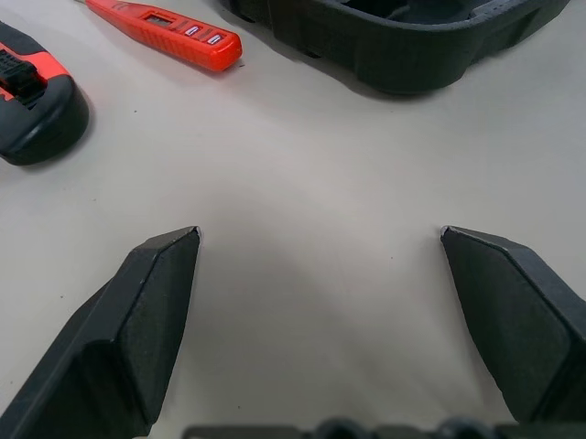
Q1. Does the spot at pixel x=387, y=96 lie farther from the camera than the spot at pixel x=340, y=374?
A1. yes

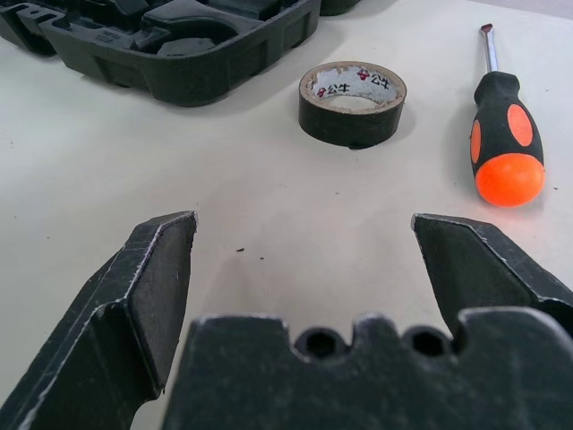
Q2. Does the spot at pixel x=54, y=71 lie farther from the camera than the spot at pixel x=514, y=202?
A2. yes

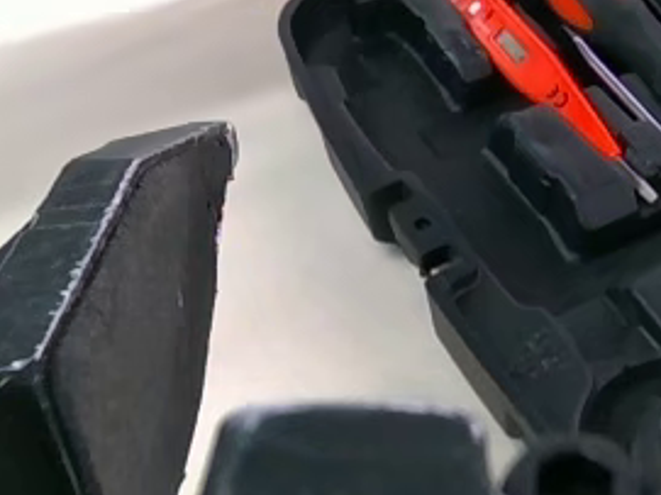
Q3. Does the spot at pixel x=115, y=303 lie farther from the camera than the spot at pixel x=554, y=196?
A3. no

